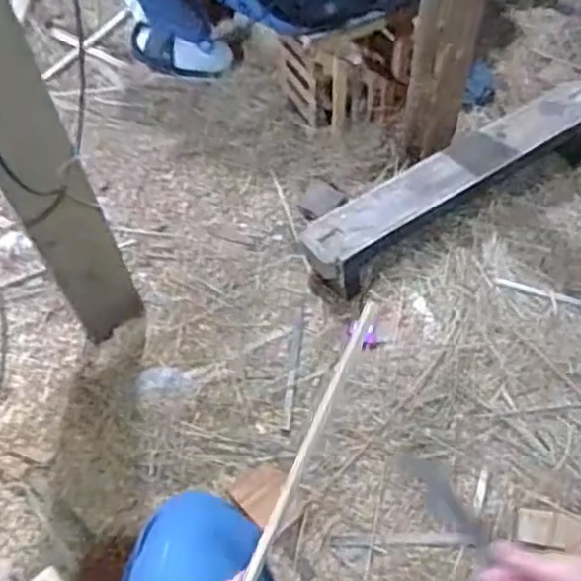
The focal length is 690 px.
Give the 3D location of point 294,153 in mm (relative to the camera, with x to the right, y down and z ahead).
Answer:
(21, -338, 1782)

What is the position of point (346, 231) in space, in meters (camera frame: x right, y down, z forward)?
(0.125, -0.119, 1.467)

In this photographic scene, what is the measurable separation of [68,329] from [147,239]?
29.4 cm

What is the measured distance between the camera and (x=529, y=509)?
3.917 ft

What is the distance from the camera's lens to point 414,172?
1.575 metres

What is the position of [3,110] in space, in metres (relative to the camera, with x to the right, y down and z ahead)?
(-0.373, -0.232, 0.981)

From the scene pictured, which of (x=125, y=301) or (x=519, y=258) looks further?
(x=519, y=258)

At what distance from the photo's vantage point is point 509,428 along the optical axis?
4.253 ft

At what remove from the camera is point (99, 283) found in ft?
4.385

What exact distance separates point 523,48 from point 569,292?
2.995 feet

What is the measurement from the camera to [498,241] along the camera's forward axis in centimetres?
156.7

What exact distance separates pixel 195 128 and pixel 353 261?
1.945 ft

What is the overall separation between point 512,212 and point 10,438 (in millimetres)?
1186

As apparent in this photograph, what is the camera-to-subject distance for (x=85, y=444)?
1286 mm

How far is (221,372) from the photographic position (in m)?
1.371

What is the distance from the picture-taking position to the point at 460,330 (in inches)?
56.14

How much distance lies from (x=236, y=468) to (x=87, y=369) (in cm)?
36.9

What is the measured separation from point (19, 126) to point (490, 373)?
93.9 centimetres

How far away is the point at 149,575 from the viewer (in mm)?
608
